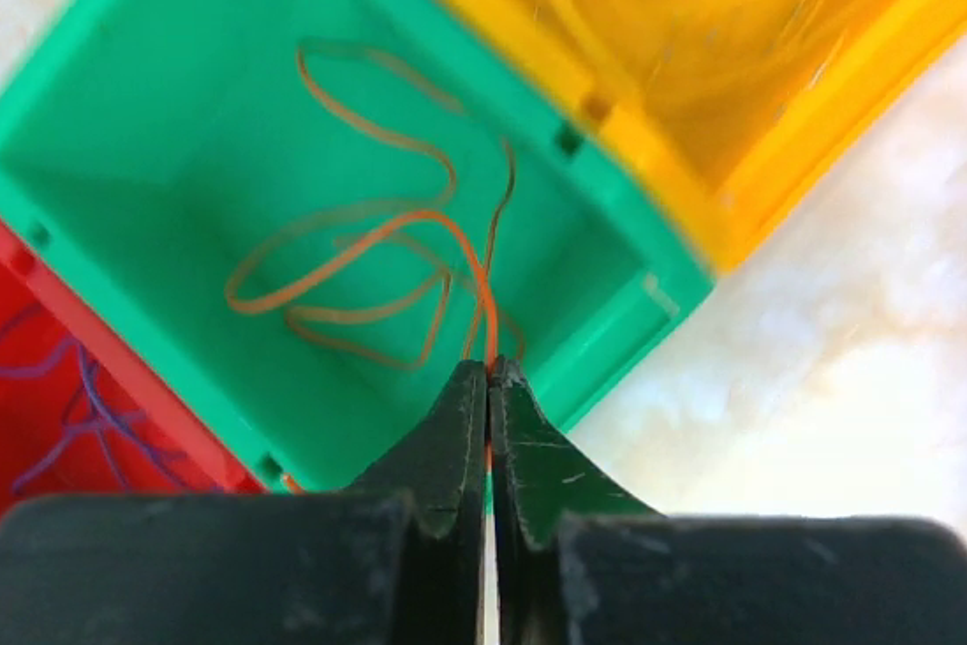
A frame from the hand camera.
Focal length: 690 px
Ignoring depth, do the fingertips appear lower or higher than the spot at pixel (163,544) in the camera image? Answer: Higher
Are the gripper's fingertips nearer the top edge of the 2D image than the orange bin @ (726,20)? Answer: No
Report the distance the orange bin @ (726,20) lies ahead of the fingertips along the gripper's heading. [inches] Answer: Roughly 4.8 in
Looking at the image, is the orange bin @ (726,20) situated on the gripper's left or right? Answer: Right
